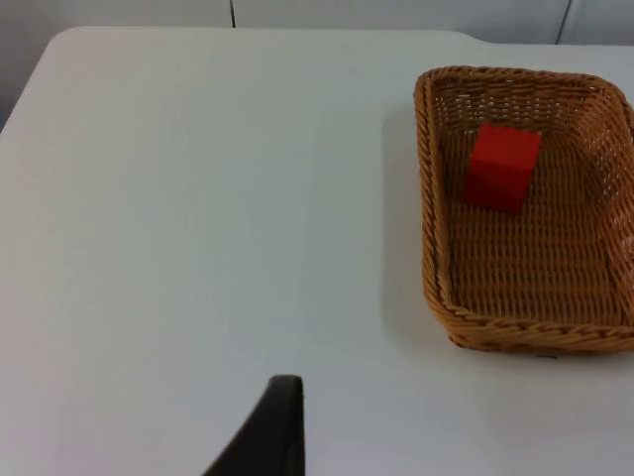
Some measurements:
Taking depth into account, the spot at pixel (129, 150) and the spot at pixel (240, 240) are 161 millimeters apart.
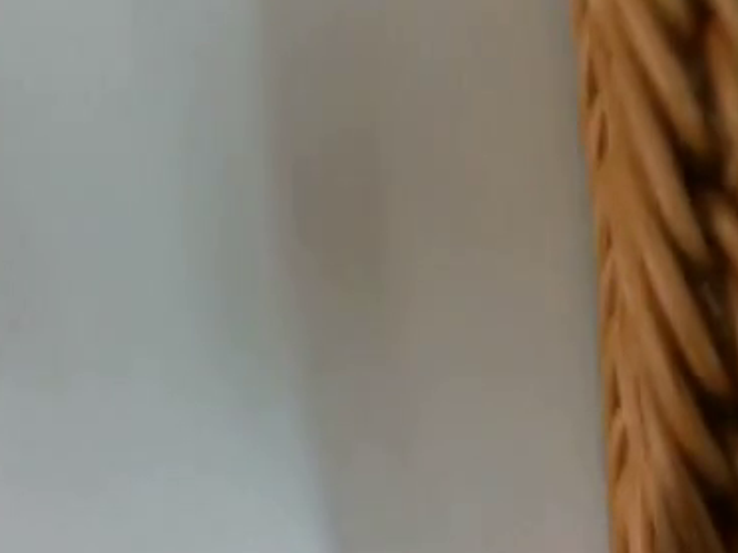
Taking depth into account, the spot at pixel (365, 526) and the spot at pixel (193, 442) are 29 millimeters apart.
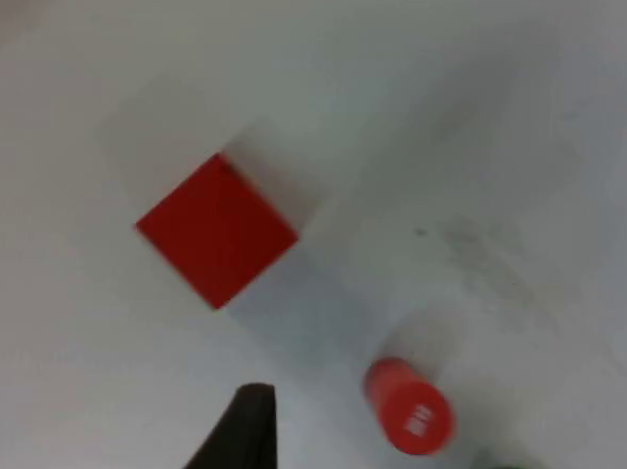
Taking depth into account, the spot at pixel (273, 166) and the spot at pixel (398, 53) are 79 millimeters apart.
